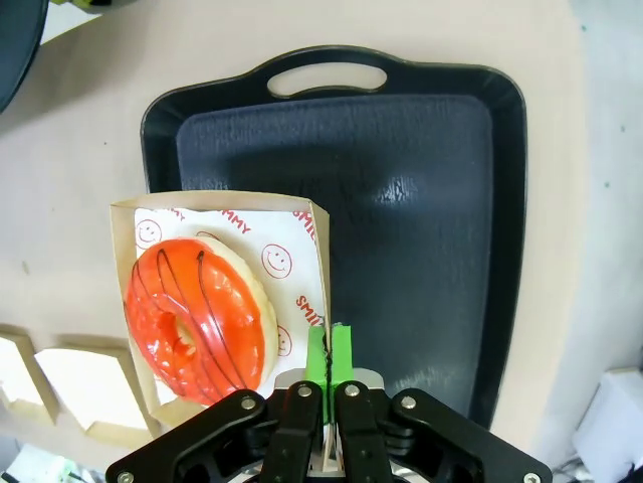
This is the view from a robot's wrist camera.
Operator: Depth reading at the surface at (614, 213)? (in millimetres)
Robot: 1050 millimeters
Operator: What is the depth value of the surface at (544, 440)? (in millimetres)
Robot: 1428 millimeters
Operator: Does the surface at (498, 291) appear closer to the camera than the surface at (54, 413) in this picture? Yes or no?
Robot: Yes
